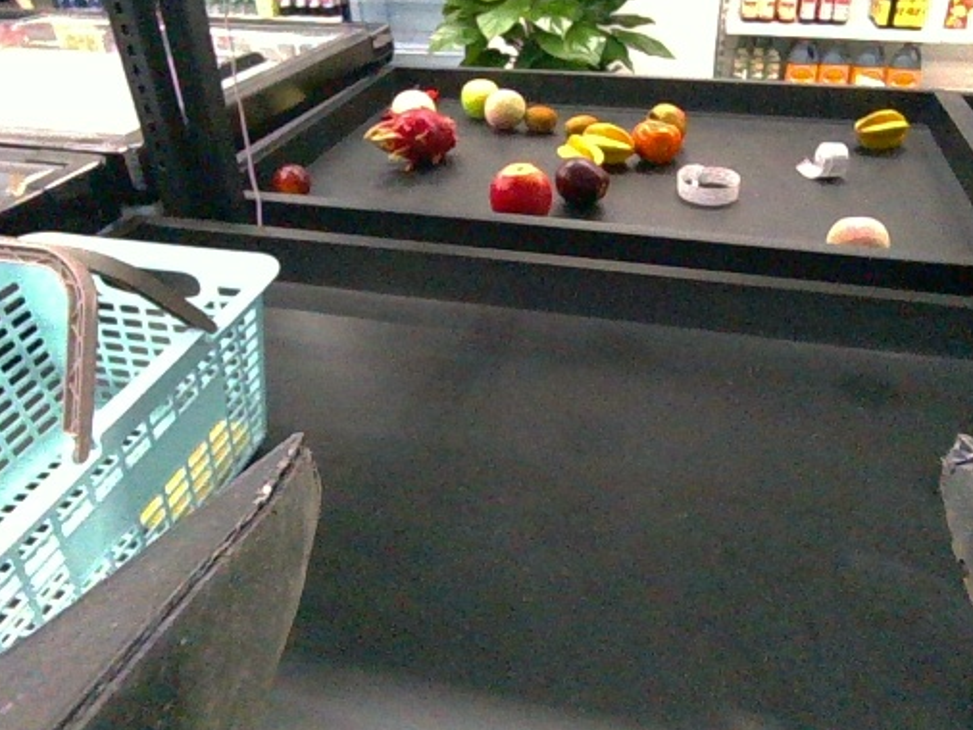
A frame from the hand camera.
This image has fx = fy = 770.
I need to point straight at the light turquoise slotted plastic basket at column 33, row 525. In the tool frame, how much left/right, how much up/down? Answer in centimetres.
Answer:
29.0 centimetres left; 25.2 centimetres down.
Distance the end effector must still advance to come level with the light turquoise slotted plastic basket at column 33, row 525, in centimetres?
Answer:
Approximately 21.4 centimetres.
